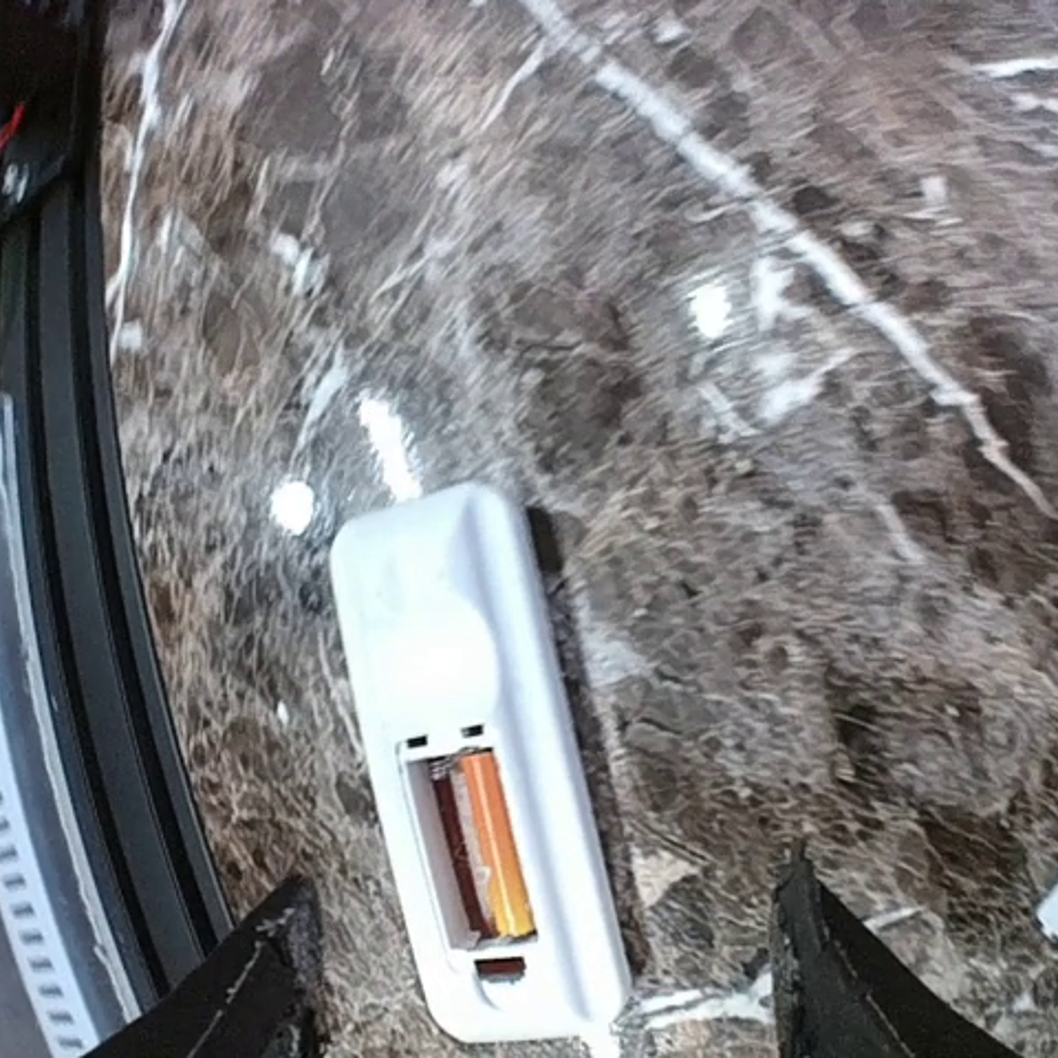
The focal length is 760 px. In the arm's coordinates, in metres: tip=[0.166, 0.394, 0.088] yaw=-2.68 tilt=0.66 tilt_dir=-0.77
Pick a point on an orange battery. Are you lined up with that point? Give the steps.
Orange battery: at (508, 893)
Where the gripper would land if lowered straight down: (629, 810)
Offset right in the image ≈ -0.024 m
Offset up in the image ≈ -0.017 m
Image right, in the arm's axes = (cos(yaw), sin(yaw)) = (cos(-2.68), sin(-2.68)) = (-0.895, -0.445)
Image up, in the arm's axes = (-sin(yaw), cos(yaw)) = (0.445, -0.895)
Move = offset right × image right + offset up × image up = -0.024 × (-0.895, -0.445) + (-0.017) × (0.445, -0.895) = (0.014, 0.026) m
Goal = tip + move = (0.166, 0.394) + (0.014, 0.026) = (0.180, 0.420) m
Distance to move = √(0.014² + 0.026²) = 0.030 m
Lined up (within 0.02 m)? 0.030 ≥ 0.02, so no
